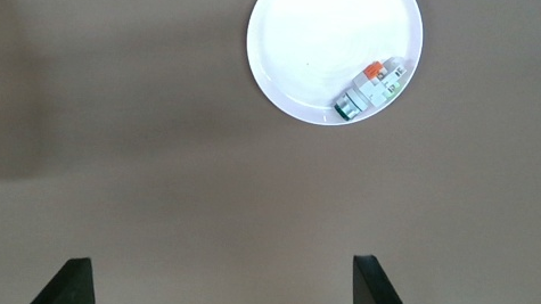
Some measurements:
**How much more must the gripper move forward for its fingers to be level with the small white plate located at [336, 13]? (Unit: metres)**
0.318

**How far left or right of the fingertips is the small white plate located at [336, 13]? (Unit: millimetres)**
right by 103

